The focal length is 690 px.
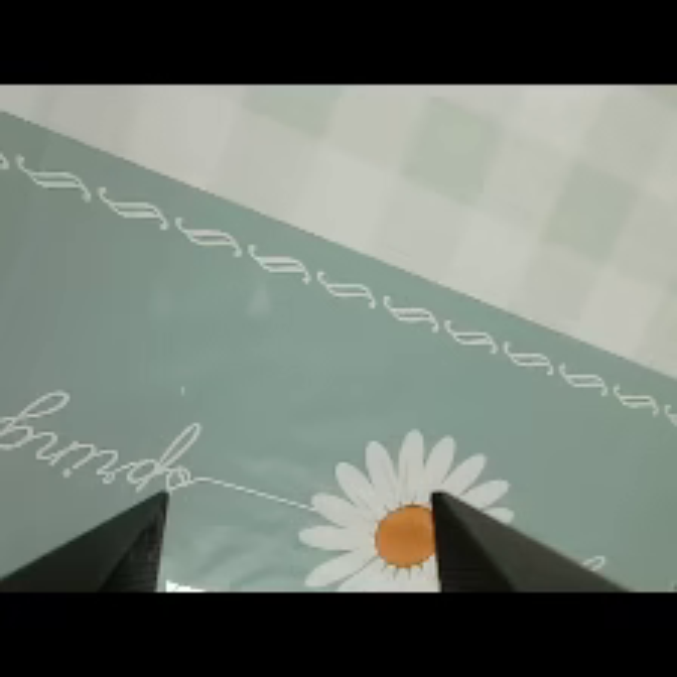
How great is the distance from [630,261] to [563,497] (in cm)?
13.4

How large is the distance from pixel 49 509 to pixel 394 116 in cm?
25.2

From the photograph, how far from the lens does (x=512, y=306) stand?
1.169 ft

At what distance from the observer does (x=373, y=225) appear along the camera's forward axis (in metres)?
0.333

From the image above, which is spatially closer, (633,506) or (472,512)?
(472,512)

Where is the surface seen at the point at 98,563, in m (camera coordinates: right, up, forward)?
(-0.040, -0.038, 0.143)

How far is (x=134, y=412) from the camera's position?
13.37 inches

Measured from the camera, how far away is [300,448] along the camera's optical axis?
360mm

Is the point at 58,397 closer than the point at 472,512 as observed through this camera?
No

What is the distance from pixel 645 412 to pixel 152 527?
31.4 centimetres

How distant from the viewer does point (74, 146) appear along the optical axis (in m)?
0.303

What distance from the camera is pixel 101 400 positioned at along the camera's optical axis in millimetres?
335

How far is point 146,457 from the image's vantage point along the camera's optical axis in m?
0.348

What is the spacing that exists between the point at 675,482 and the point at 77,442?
33.5 cm

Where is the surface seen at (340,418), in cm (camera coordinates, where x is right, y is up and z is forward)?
(2.4, -2.1, 35.8)

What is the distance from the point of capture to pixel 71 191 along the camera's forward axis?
308mm

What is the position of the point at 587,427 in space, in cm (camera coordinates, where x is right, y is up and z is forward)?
(16.3, -2.8, 38.4)

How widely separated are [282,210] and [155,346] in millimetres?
88

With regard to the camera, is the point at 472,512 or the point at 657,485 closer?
the point at 472,512

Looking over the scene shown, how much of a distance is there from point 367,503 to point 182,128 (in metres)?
0.210

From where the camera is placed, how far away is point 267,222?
1.066 ft
